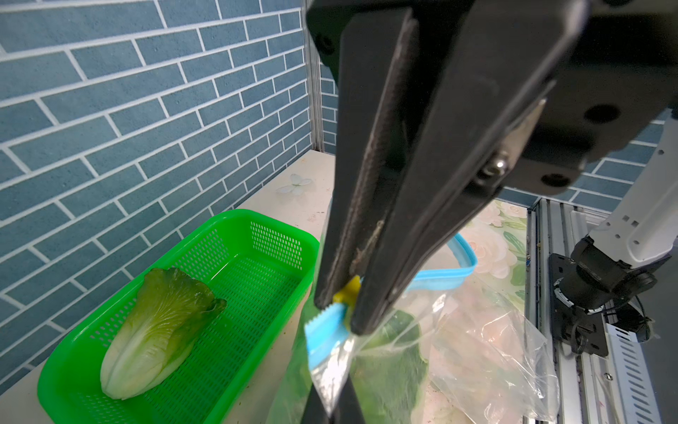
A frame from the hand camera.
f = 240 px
is the point at column 177, row 85 nearer to camera compared to the point at column 74, row 56
True or false?

False

the depth at the point at column 274, row 191, in centimetres?

72.8

What is the distance between the camera and the point at column 254, row 353, in centimetres?

32.5

dist the point at column 177, row 85 to the point at column 254, row 353, in centimetres?

47.3

Tell me the distance from the viewpoint to the point at column 272, row 119. Report lengths in centimetres.

69.1

What's the distance to the point at column 148, row 75 from the camera position, in centimetres?

41.2

